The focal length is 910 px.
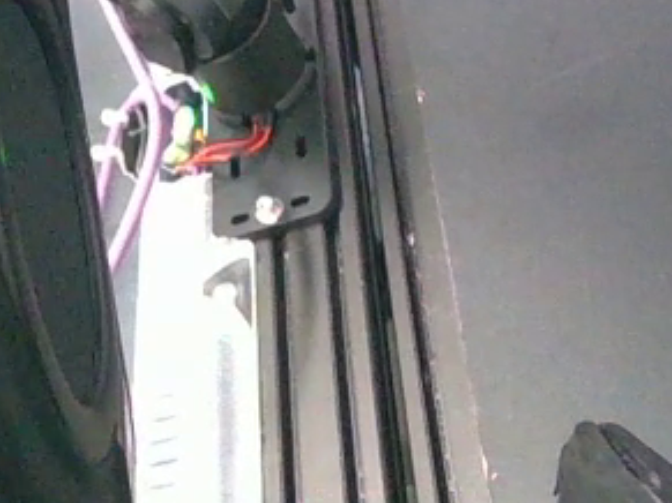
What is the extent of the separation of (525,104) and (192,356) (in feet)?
0.70

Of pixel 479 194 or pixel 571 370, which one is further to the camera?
pixel 479 194

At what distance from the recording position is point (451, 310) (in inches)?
16.71

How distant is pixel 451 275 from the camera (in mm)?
431

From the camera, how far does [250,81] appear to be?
474mm

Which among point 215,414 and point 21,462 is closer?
point 21,462

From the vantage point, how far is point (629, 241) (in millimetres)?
405

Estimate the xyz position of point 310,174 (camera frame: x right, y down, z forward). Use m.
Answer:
(-0.014, -0.041, 0.477)

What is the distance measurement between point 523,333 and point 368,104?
164 mm

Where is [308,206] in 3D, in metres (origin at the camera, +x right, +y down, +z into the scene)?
(-0.015, -0.024, 0.468)

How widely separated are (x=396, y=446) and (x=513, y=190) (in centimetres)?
13.3

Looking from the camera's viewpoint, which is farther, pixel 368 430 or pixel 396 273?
pixel 396 273

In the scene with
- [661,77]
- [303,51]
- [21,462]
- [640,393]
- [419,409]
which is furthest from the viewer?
[303,51]

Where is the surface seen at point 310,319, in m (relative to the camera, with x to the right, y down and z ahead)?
(-0.013, 0.032, 0.448)

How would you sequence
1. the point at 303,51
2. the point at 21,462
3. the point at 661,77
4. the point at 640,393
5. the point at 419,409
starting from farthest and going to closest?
the point at 303,51 > the point at 661,77 > the point at 419,409 > the point at 640,393 > the point at 21,462

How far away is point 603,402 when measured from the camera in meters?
0.38

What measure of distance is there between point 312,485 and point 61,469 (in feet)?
1.09

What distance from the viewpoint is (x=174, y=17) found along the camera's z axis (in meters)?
0.41

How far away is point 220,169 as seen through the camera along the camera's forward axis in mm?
504

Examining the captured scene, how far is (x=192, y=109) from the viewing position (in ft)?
1.76

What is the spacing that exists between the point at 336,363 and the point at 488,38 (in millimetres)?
196

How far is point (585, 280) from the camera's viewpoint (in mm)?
405

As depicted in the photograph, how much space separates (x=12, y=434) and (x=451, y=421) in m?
0.34
